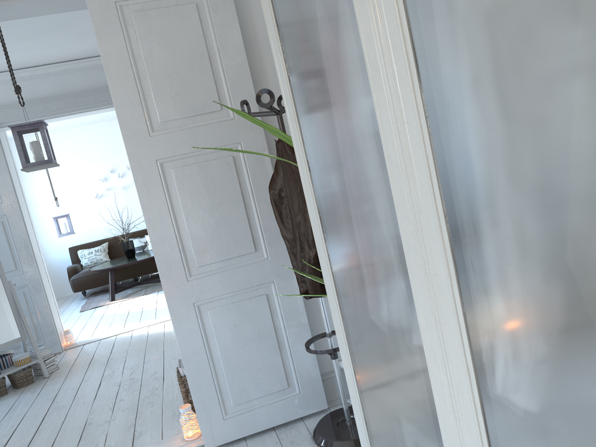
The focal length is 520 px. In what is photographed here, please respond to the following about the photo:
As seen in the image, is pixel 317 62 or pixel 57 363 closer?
pixel 317 62

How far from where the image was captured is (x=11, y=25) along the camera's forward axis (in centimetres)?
389

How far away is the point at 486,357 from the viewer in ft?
8.95

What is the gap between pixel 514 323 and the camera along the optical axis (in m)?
2.55

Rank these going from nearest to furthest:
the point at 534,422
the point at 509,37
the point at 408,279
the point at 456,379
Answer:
the point at 456,379
the point at 534,422
the point at 509,37
the point at 408,279

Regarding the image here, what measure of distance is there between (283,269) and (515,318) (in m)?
1.18

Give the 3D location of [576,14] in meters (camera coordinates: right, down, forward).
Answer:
(1.31, -1.03, 2.43)

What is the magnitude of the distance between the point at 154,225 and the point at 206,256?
0.96 ft

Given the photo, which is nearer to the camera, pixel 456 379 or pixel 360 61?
pixel 456 379

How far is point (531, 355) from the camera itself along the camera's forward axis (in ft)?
8.06

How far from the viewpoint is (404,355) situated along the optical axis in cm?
302

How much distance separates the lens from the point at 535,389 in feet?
7.92

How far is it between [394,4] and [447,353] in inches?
15.4

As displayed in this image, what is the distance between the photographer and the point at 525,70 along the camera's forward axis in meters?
2.58

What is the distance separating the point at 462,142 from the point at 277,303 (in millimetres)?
1337

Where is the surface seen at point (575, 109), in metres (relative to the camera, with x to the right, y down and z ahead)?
(1.33, -0.59, 2.46)

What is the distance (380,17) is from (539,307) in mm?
2292

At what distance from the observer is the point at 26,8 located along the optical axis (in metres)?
2.44

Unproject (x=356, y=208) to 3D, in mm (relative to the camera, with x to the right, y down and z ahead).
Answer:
(374, -159, 3301)

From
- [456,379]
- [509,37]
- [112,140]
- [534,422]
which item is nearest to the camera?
[456,379]

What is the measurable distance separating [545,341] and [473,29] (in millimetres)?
1610

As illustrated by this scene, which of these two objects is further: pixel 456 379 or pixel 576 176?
pixel 576 176

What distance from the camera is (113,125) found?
904 cm
